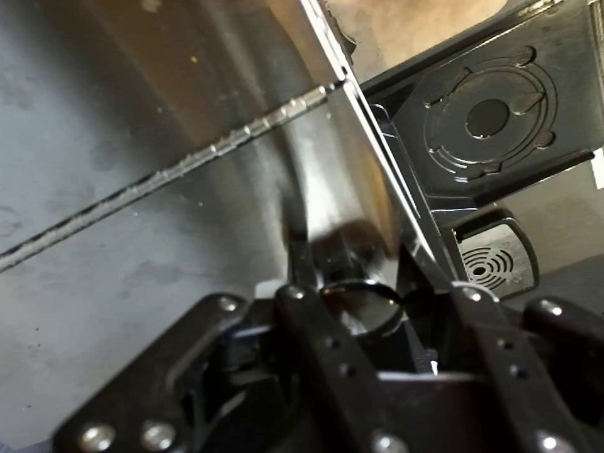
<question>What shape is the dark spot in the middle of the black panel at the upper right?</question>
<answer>Round.</answer>
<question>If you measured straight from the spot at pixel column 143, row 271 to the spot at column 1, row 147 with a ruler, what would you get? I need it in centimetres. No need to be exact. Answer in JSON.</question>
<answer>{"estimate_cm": 6}</answer>
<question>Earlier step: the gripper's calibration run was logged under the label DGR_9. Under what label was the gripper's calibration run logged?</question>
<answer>DGR_9</answer>
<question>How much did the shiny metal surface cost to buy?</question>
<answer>Can't tell from the photo.</answer>
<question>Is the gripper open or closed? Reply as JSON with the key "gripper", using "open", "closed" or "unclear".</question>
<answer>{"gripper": "unclear"}</answer>
